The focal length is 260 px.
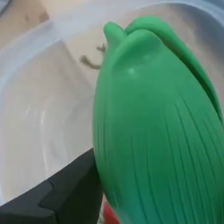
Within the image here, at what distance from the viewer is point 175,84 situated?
0.071 metres

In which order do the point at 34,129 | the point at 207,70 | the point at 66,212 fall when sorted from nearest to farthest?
the point at 66,212 → the point at 207,70 → the point at 34,129

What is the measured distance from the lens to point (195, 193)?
0.235 feet

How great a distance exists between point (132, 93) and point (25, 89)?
15.7 centimetres

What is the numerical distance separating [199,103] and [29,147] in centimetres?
15.3

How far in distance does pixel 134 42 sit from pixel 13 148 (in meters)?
0.158

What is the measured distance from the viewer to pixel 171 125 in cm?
7.0

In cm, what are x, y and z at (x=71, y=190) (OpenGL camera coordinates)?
(-1.0, -2.1, -6.9)

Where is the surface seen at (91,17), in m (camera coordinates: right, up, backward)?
(-0.012, 0.057, -0.158)

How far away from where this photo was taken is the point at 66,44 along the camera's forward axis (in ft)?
0.697

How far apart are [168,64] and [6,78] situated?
0.119m

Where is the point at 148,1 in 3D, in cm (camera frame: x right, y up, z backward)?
(2.2, 6.6, -15.3)

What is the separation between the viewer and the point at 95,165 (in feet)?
0.290

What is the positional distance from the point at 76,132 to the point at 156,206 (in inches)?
4.80

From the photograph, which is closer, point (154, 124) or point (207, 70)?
point (154, 124)

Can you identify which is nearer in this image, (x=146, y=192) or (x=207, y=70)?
(x=146, y=192)

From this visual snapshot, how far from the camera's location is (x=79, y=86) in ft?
0.651

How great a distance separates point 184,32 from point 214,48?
1.07 inches

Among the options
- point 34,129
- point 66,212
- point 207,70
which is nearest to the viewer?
point 66,212

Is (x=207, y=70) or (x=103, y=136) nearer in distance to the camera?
(x=103, y=136)

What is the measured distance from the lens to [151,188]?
2.86 inches

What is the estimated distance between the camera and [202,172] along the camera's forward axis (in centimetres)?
7.1

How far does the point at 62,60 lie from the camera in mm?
209
